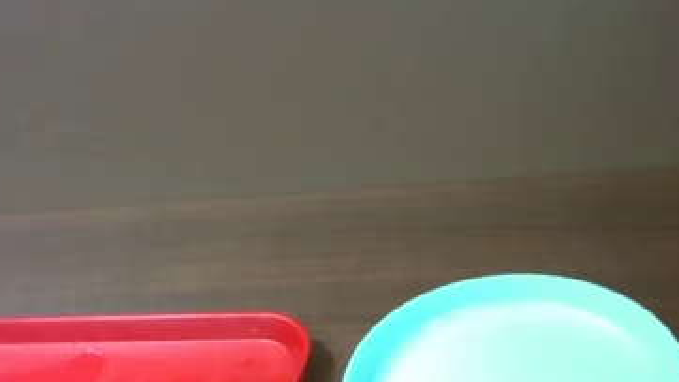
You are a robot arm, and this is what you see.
Comparing how far the spot at [93, 157] and the spot at [580, 243] are from the camera, the farther is the spot at [93, 157].
In this photo, of the spot at [63, 166] and the spot at [467, 27], the more distant one is the spot at [63, 166].
From the spot at [580, 243] to the spot at [187, 249] it is 34.9 centimeters.
distance from the spot at [467, 27] to the spot at [213, 290] is roughly 32.1 centimeters
